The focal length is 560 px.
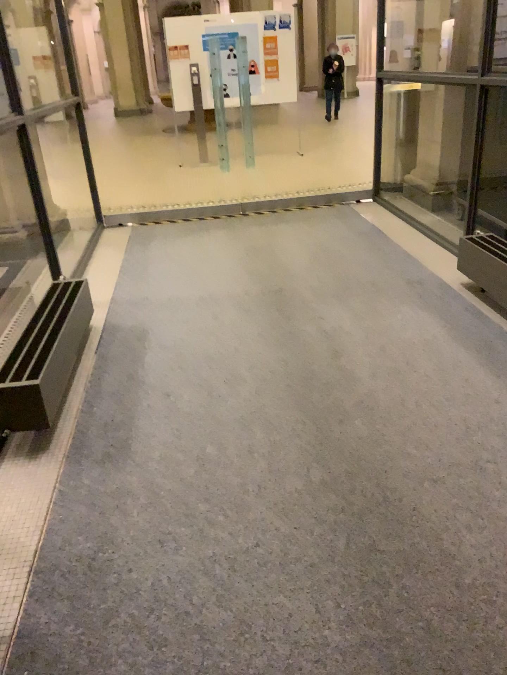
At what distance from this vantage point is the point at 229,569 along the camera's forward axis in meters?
1.65

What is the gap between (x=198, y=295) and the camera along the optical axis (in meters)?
3.65

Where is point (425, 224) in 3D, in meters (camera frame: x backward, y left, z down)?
(-4.64, -1.43, -0.88)

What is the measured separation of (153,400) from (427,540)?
1320 mm

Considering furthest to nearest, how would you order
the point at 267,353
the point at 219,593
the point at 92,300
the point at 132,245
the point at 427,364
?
the point at 132,245
the point at 92,300
the point at 267,353
the point at 427,364
the point at 219,593

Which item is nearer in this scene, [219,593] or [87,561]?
[219,593]

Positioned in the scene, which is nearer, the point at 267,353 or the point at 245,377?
the point at 245,377

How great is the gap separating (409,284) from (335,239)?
1077 millimetres

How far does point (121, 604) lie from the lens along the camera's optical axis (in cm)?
157

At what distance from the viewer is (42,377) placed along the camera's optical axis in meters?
2.31

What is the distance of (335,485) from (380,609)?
490 mm

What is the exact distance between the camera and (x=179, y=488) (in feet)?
6.54

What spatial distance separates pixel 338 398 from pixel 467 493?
28.1 inches

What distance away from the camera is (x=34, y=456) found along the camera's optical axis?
2225 millimetres

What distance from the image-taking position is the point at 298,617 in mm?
1497

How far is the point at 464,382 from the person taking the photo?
247cm

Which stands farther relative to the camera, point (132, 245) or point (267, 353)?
point (132, 245)

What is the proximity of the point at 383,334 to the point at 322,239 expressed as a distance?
5.69 ft

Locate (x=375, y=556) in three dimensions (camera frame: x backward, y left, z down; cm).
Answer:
(-165, -36, 67)

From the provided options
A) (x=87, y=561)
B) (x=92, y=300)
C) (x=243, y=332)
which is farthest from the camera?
(x=92, y=300)

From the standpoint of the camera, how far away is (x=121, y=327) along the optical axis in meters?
3.27

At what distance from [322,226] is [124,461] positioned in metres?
3.20

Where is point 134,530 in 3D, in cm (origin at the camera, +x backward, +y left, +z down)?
(-182, 38, 65)
